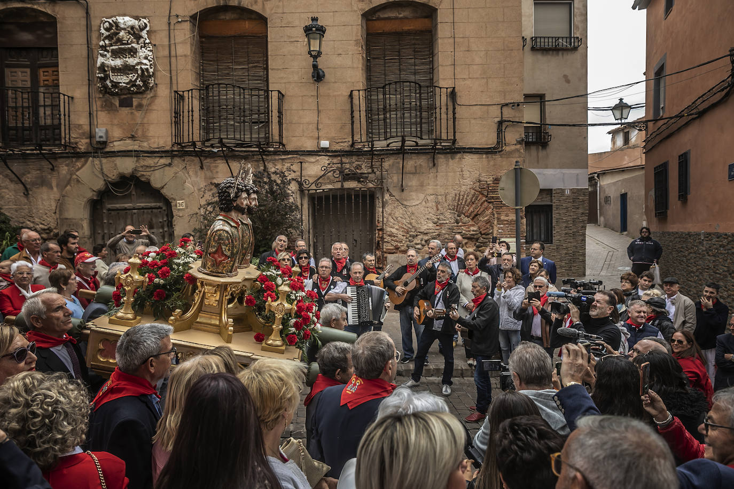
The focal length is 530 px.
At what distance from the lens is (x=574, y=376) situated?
10.8 feet

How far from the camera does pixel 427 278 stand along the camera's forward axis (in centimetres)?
894

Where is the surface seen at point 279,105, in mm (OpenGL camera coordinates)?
(-2132, 3364, -12836)

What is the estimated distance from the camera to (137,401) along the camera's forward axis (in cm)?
303

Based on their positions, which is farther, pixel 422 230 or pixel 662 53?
pixel 662 53

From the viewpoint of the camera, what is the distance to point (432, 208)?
1298 cm

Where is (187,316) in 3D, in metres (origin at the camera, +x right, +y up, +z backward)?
(-1.81, -0.73, -5.33)

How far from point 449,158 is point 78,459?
11.5 m

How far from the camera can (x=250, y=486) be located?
2086 mm

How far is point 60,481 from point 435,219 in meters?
11.3

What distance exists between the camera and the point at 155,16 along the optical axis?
12.7 metres

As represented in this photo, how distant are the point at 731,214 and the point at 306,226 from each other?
9.37 m

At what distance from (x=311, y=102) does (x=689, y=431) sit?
11.0 meters

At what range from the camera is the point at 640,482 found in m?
1.59

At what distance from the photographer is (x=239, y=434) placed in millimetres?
2109

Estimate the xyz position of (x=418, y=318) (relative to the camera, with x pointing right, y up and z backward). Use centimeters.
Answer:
(77, -112, -799)

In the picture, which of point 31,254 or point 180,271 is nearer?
point 180,271

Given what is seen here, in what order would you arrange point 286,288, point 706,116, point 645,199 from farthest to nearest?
1. point 645,199
2. point 706,116
3. point 286,288

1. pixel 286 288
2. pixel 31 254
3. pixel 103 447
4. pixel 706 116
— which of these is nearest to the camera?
pixel 103 447

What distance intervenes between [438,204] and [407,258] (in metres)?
4.02

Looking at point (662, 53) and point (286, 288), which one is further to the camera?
point (662, 53)

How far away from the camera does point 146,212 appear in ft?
43.7

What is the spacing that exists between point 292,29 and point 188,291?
923cm
